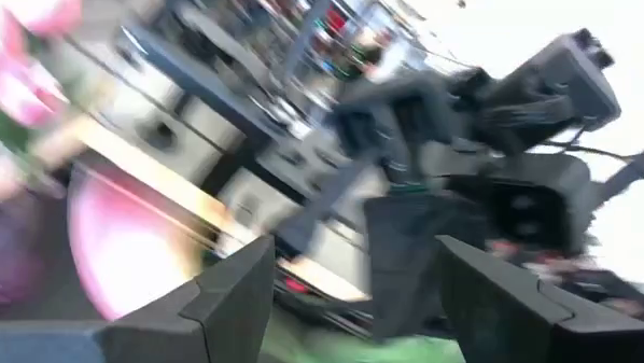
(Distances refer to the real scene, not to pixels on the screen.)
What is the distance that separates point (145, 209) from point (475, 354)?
0.595m

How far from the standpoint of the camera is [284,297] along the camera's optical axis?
658 millimetres

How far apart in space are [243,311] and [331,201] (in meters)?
0.516

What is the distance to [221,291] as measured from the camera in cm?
6.7

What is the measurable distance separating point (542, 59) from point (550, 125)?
0.042m

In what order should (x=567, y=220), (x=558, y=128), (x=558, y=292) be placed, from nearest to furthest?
(x=558, y=292) → (x=567, y=220) → (x=558, y=128)

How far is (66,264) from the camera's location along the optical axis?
43.1 centimetres

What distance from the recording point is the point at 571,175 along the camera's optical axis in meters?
0.172

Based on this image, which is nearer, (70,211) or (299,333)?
(70,211)

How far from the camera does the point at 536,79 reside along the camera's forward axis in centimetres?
20.6

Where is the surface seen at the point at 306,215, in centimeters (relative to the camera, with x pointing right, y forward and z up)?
(-2.6, 59.4, -5.9)

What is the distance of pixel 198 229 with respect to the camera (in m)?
0.622

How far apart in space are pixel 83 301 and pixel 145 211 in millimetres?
186

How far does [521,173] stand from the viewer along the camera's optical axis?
0.183 metres

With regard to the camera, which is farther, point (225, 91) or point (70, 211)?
point (225, 91)

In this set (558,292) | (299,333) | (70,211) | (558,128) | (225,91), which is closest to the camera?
(558,292)

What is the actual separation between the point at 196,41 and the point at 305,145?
42.8 cm

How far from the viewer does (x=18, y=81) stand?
216mm

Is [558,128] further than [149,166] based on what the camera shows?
No

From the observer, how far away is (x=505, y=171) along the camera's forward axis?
190 mm

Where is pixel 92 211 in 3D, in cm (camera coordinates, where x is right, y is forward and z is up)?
(-33.9, 51.2, -4.5)

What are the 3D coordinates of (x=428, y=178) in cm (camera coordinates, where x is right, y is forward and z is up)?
(5.6, 18.4, 0.2)
